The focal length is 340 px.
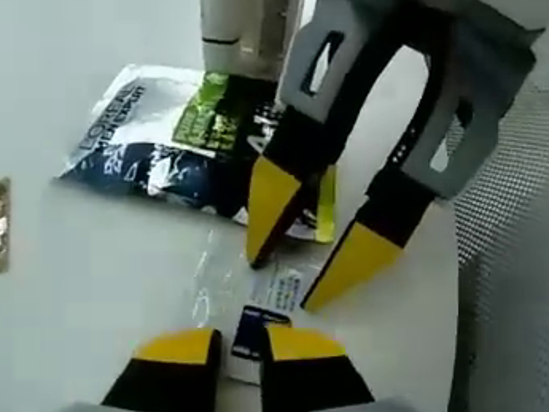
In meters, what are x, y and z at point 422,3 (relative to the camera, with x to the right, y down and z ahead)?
(0.053, -0.066, 0.091)

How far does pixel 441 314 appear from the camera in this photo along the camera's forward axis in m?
0.147

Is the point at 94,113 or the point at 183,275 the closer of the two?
the point at 183,275

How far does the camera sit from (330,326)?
0.138 metres

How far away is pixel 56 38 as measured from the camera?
0.810 ft

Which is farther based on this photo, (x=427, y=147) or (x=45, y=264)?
(x=45, y=264)

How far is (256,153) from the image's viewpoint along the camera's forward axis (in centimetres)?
18.5

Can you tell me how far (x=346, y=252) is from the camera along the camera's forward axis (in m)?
0.120

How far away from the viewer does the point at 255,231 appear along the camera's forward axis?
0.137 m

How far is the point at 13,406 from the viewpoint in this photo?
9.0 cm

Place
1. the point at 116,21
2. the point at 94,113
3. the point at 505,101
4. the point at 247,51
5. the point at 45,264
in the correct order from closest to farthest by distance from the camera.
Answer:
the point at 505,101
the point at 45,264
the point at 94,113
the point at 247,51
the point at 116,21

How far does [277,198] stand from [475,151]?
0.075 metres

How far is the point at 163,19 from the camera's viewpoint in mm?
280

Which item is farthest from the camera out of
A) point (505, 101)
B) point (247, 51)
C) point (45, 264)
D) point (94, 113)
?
point (247, 51)

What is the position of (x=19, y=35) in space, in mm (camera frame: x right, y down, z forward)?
(-271, -181, 250)

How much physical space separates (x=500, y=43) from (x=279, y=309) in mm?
132

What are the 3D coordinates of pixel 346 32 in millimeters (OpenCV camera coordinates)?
(28, -61, 108)

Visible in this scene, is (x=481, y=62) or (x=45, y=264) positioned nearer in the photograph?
(x=481, y=62)

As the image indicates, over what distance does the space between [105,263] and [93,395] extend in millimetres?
61

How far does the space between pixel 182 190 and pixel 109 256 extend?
5.0 cm

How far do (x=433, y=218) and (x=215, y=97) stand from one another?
0.509 ft

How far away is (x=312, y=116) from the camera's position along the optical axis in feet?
0.392

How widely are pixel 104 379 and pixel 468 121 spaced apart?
16.4cm
